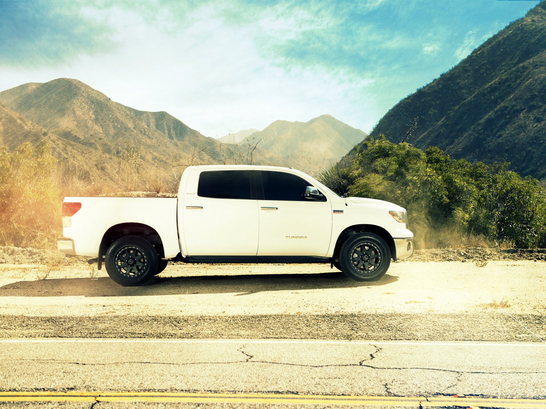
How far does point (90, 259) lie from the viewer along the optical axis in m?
8.57

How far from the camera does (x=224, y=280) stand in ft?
29.9

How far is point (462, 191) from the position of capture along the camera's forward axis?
1342cm

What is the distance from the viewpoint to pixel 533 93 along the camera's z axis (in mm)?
60279

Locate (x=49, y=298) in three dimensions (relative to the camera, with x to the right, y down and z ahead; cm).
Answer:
(-370, 155, 767)

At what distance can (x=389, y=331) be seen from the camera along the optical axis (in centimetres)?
559

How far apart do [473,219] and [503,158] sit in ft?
157

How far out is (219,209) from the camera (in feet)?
26.9

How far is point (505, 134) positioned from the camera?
192 ft

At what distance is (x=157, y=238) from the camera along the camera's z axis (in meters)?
8.45

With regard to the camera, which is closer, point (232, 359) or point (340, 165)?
point (232, 359)

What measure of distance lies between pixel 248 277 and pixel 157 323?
353 centimetres

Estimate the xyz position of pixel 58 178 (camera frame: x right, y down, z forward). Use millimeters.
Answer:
(-8318, -1015, 17951)

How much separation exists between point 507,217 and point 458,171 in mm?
2147

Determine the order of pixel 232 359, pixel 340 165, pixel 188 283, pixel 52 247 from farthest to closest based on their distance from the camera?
pixel 340 165 → pixel 52 247 → pixel 188 283 → pixel 232 359

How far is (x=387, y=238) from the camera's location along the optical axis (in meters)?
8.58

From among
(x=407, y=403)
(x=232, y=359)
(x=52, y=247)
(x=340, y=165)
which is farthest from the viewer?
(x=340, y=165)

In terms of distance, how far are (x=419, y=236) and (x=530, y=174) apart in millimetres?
45400

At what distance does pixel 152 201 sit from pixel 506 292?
21.5ft

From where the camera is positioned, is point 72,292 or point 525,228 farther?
point 525,228

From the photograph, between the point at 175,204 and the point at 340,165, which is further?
the point at 340,165

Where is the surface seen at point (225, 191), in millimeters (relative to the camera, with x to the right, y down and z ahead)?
(-866, -240, 8324)

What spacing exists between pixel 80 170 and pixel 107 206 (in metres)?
22.8
